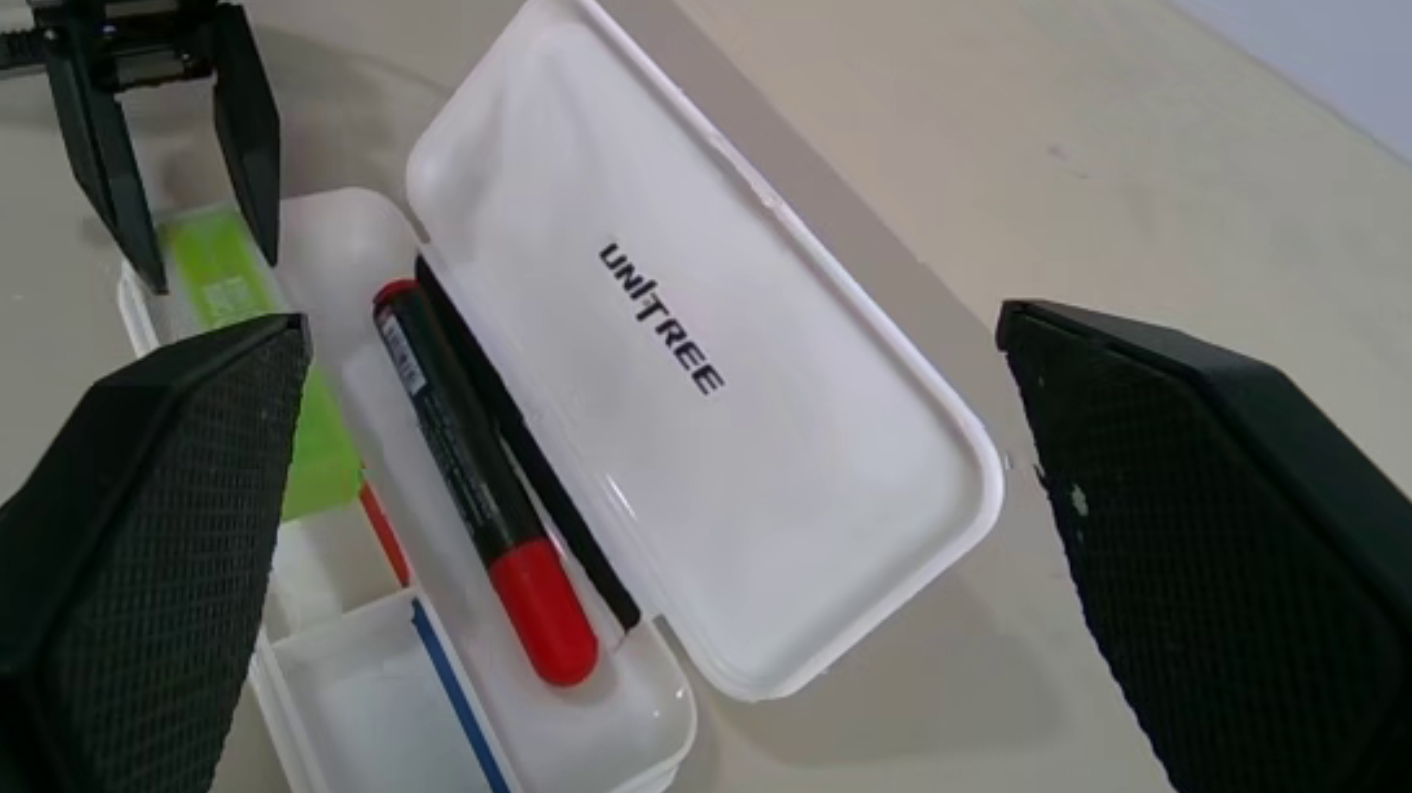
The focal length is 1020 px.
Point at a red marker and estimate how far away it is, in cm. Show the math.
Location: (524, 566)
Opposite edges: (455, 498), (510, 470)
Apparent size = √((510 - 455)² + (498 - 470)²) = 62 px
Actual size ≈ 1.6 cm
Depth = focal length × actual size / apparent size = 1020 × 1.6 / 62 = 26.3 cm
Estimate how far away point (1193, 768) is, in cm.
7.1
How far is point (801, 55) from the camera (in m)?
0.47
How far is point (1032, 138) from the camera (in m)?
0.46
